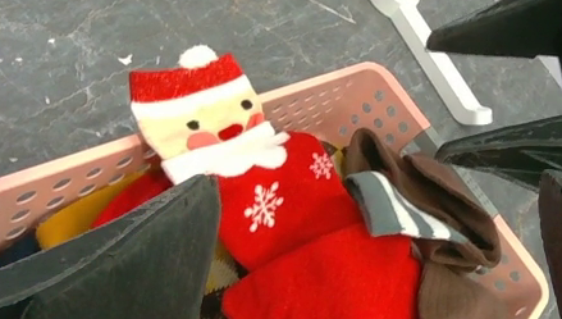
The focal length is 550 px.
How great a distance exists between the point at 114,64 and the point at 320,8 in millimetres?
233

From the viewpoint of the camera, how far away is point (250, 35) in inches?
19.01

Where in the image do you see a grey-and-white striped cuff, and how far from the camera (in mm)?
[409, 208], 298 mm

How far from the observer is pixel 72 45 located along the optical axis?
1.291 ft

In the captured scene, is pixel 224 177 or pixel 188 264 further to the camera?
pixel 224 177

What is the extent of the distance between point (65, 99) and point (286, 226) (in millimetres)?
178

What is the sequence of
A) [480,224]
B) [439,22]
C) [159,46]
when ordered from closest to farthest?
[480,224]
[159,46]
[439,22]

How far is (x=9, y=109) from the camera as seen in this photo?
35.2 cm

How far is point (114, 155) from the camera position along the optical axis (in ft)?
0.888

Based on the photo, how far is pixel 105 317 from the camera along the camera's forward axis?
9.6 cm

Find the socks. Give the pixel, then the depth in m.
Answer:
(474, 287), 0.314 m

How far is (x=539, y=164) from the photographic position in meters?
0.235

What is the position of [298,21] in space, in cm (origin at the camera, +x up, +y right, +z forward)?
(13.2, 1.8, 52.7)

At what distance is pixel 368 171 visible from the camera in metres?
0.352

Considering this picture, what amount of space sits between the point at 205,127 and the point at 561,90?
0.635 metres

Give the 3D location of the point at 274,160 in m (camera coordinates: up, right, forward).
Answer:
(0.000, -0.002, 0.282)

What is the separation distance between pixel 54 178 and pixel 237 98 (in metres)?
0.100

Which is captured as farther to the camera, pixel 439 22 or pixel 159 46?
pixel 439 22

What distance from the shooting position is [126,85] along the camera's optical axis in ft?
1.304
